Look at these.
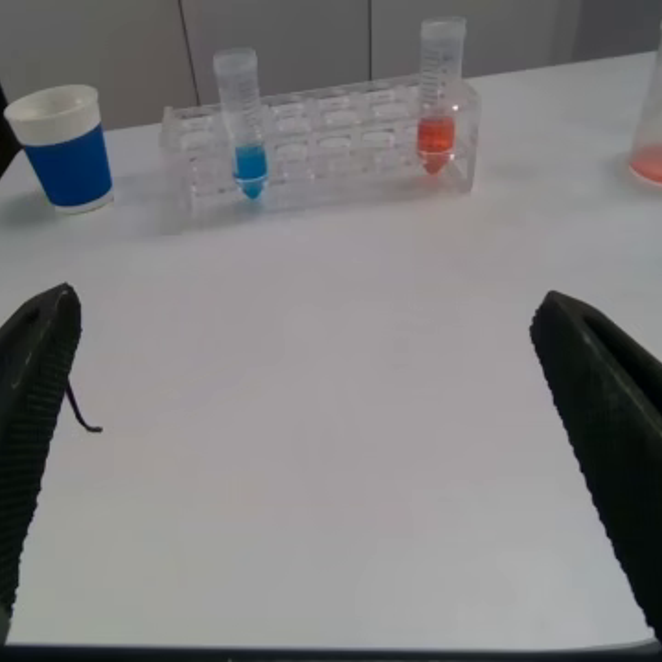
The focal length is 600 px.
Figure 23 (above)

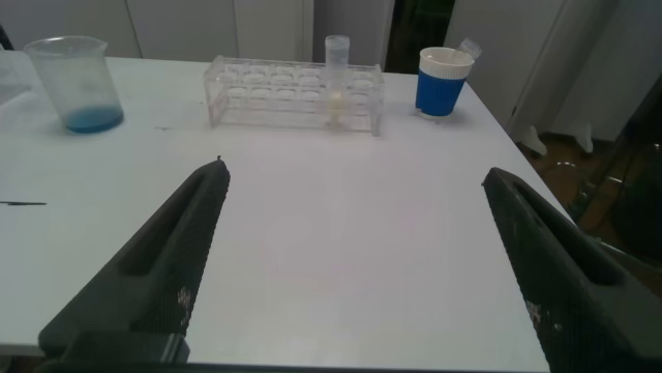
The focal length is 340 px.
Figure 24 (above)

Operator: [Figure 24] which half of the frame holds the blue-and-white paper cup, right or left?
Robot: Right.
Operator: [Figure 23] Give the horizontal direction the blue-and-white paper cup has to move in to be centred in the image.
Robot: Right.
